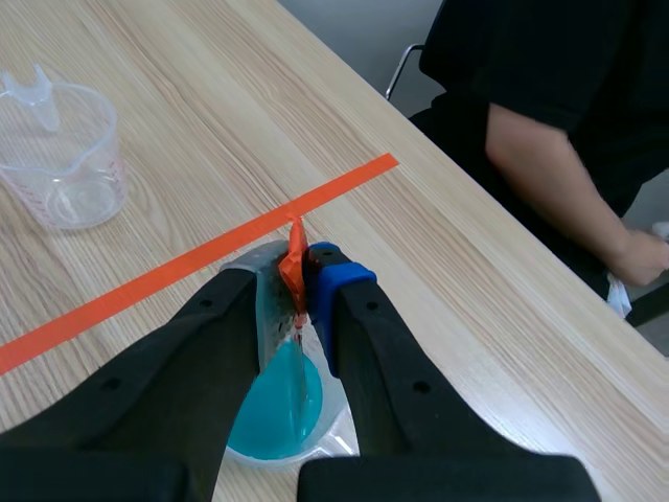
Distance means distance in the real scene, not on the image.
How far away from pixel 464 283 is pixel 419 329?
0.237ft

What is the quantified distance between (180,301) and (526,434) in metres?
0.303

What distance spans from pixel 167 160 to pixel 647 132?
0.565m

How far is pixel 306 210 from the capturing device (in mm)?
404

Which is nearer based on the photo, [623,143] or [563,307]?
[563,307]

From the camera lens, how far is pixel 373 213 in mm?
420

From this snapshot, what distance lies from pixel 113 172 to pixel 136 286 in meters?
0.092

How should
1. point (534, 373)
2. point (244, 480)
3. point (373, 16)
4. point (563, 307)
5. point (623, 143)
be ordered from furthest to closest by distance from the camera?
point (373, 16) → point (623, 143) → point (563, 307) → point (534, 373) → point (244, 480)

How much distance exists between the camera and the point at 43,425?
56mm

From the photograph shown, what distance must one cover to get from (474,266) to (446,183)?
4.21 inches

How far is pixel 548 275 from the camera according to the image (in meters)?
0.425

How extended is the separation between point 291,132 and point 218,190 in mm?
115

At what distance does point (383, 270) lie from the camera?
0.387m

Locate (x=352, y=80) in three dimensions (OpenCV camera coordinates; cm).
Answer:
(1.6, -21.9, 52.9)

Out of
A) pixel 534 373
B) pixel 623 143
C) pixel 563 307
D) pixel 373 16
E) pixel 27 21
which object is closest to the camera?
pixel 534 373

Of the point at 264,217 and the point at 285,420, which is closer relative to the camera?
the point at 285,420

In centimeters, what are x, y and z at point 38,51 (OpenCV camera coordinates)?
(-33.0, -21.5, 44.1)

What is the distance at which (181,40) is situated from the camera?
1.639 ft

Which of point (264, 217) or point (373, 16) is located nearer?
point (264, 217)

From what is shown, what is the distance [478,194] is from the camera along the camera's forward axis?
46.7 centimetres

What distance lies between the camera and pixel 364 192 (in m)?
0.433

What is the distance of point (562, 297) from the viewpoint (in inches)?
16.29

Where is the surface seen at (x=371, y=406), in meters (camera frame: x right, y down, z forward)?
(0.006, 0.029, 0.075)
